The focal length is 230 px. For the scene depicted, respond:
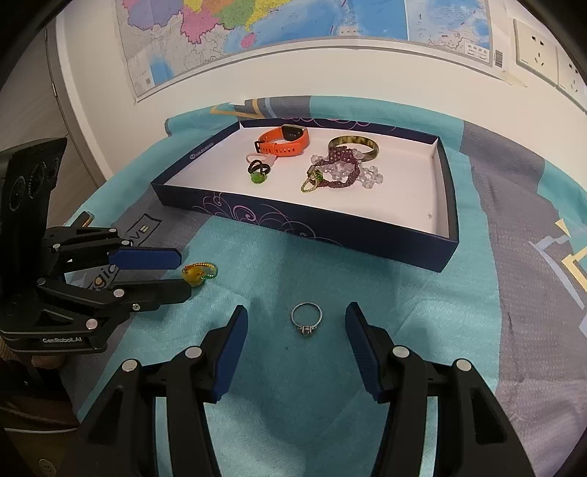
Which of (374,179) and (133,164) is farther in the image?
(133,164)

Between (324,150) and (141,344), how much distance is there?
0.274 meters

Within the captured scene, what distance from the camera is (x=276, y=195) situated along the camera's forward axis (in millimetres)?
206

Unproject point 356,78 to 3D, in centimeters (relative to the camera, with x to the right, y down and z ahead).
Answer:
(9.8, -27.8, 26.7)

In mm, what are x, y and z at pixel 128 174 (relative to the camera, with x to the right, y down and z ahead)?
(-339, -163, 346)

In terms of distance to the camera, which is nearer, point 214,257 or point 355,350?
point 355,350

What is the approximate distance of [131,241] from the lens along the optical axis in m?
0.199

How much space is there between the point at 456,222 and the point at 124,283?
209mm

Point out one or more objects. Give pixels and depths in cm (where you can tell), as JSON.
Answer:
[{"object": "tray", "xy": [445, 219], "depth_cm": 14.1}, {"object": "silver ring", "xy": [306, 318]}, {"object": "orange watch", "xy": [284, 141]}, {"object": "bangle", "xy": [372, 145]}, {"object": "cloth", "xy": [421, 312], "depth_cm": 11.6}]

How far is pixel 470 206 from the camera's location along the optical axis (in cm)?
16.5

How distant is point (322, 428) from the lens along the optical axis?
0.086 m

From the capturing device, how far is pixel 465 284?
0.121m

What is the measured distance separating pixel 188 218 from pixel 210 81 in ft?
1.283

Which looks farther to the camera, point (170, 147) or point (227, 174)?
point (170, 147)

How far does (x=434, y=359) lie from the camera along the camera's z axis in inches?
3.82

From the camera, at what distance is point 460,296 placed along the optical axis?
0.117 metres

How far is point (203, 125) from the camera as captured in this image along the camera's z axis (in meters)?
0.438

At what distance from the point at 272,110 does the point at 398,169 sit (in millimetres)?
275
